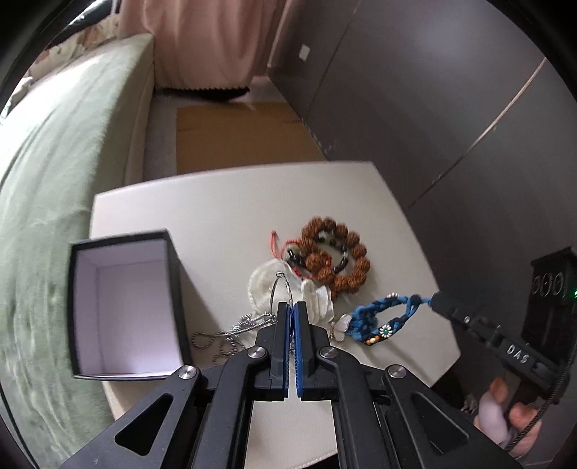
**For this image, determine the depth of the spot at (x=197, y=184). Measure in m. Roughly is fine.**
0.25 m

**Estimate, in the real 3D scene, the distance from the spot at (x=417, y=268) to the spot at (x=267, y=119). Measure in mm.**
1076 mm

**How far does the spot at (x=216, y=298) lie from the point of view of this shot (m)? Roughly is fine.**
0.20 m

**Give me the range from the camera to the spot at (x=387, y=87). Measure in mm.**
558 mm

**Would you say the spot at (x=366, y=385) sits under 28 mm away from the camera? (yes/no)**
no

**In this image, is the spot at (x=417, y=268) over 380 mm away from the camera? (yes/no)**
no

